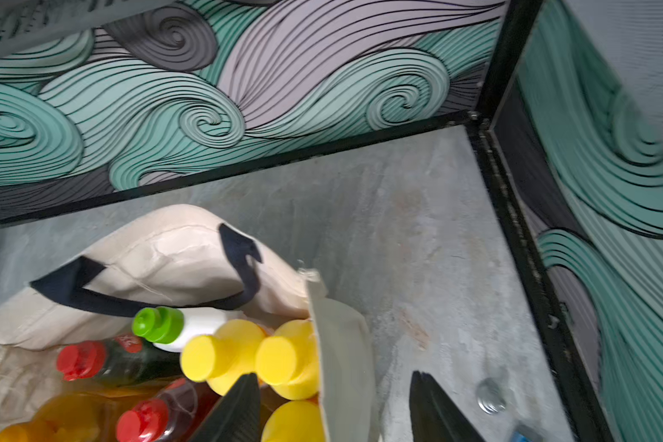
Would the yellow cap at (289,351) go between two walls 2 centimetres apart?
No.
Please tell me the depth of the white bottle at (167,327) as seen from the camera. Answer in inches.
9.6 inches.
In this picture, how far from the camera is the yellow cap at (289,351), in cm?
18.2 centimetres.
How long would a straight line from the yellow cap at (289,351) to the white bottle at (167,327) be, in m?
0.129 metres.
